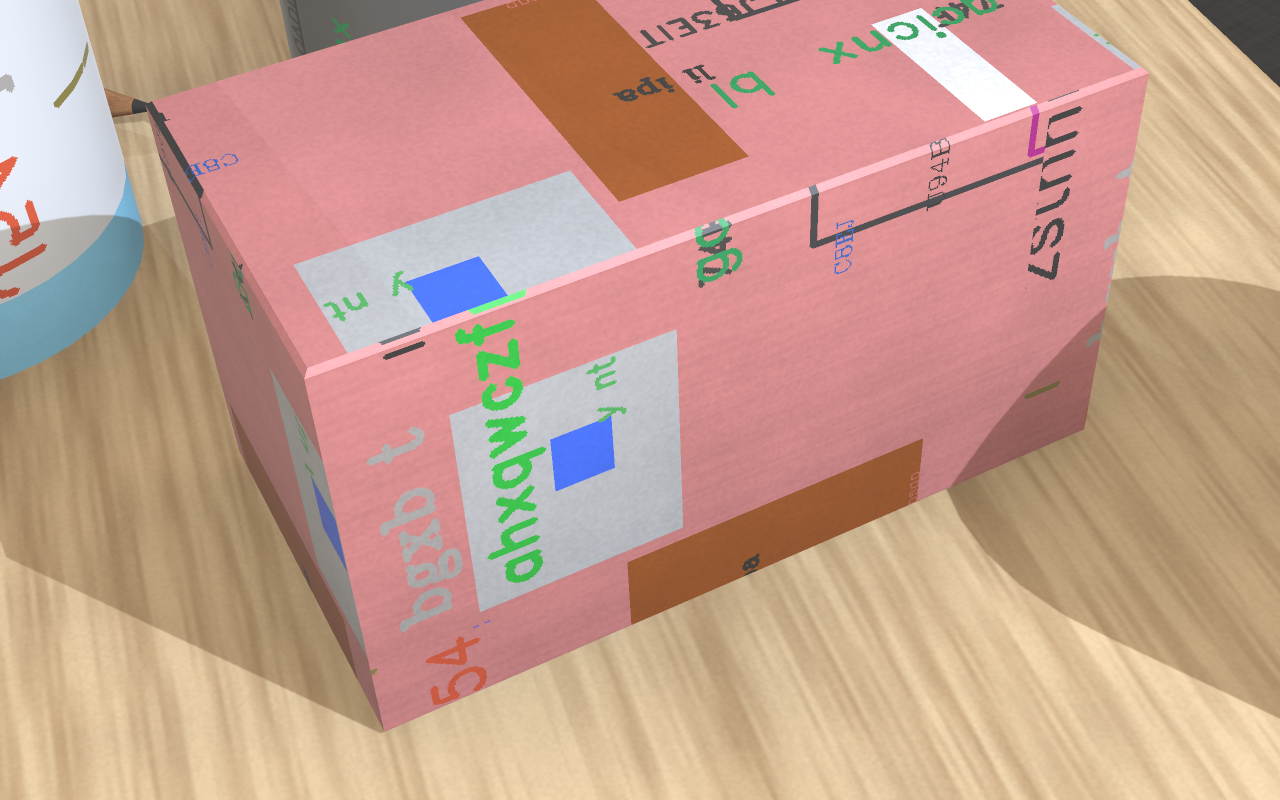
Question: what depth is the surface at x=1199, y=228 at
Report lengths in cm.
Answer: 33.1 cm

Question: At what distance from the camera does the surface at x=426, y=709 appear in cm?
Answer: 25.7 cm

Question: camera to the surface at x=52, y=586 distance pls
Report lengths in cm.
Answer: 27.9 cm

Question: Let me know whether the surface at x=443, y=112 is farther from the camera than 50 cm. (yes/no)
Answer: no

